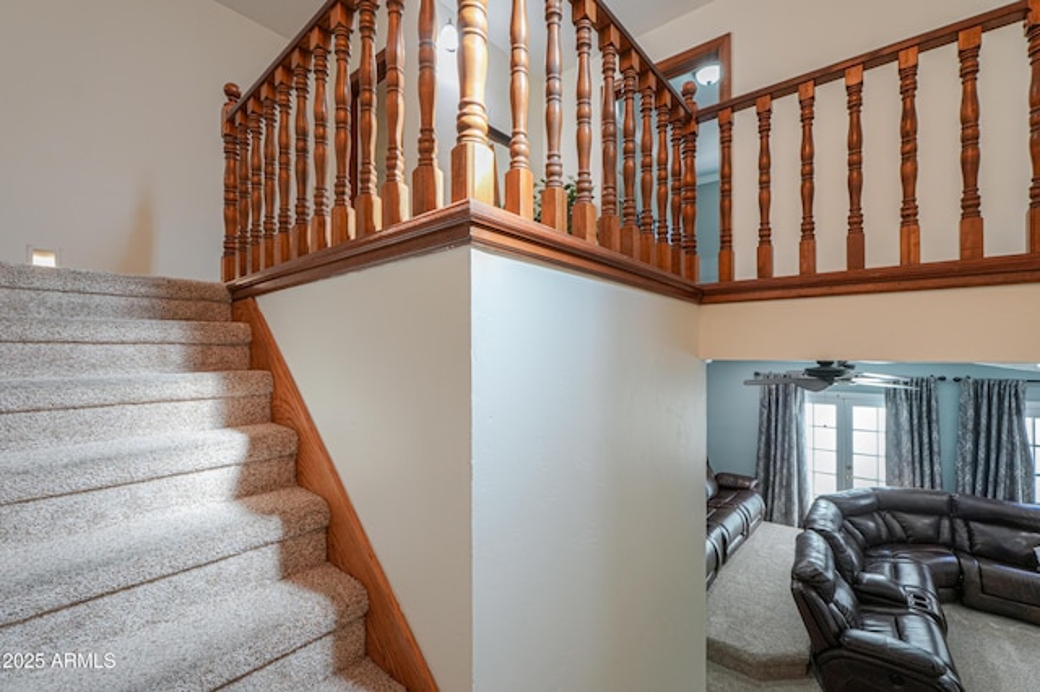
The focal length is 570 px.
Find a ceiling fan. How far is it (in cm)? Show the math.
Pixel: (829, 377)
Endpoints: (745, 380), (909, 380)
Apparent size = 909 - 745 = 164 px
Real size ~ 109.4 cm
Depth = focal length * real size / apparent size = 570 * 109.4 / 164 = 380.2 cm
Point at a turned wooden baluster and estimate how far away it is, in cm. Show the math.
Pixel: (970, 145)
Endpoints: (969, 30), (970, 259)
Apparent size = sqrt((970 - 969)**2 + (259 - 30)**2) = 229 px
Real size ~ 93.2 cm
Depth = focal length * real size / apparent size = 570 * 93.2 / 229 = 232.0 cm
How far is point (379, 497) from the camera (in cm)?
214.6
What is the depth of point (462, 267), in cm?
188.8
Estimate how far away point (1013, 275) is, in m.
2.269
